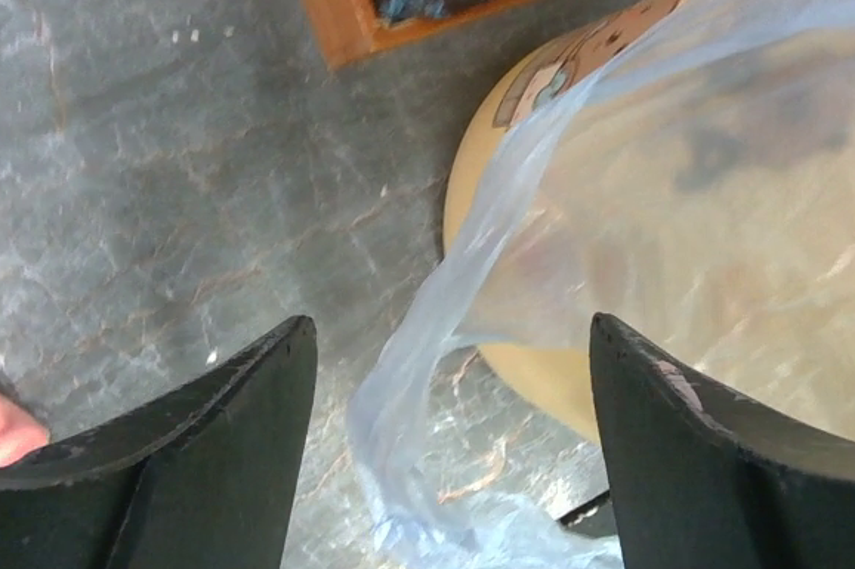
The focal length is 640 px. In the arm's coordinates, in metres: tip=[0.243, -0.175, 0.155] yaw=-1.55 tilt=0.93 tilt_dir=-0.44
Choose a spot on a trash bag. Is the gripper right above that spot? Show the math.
Trash bag: pixel (786, 192)
Spot straight below the gripper: (275, 269)
Error right in the picture ≈ 0.065 m
Error up in the picture ≈ 0.031 m
Picture right, in the arm's axes = (cos(yaw), sin(yaw)) = (cos(-1.55), sin(-1.55)) = (0.021, -1.000)
Picture up, in the arm's axes = (-sin(yaw), cos(yaw)) = (1.000, 0.021)
Move = error right × picture right + error up × picture up = 0.065 × (0.021, -1.000) + 0.031 × (1.000, 0.021) = (0.032, -0.064) m
New position = tip + move = (0.243, -0.175) + (0.032, -0.064) = (0.275, -0.239) m
Distance to move = √(0.032² + (-0.064)²) = 0.072 m
Lined up (within 0.02 m)? 0.072 ≥ 0.02, so no
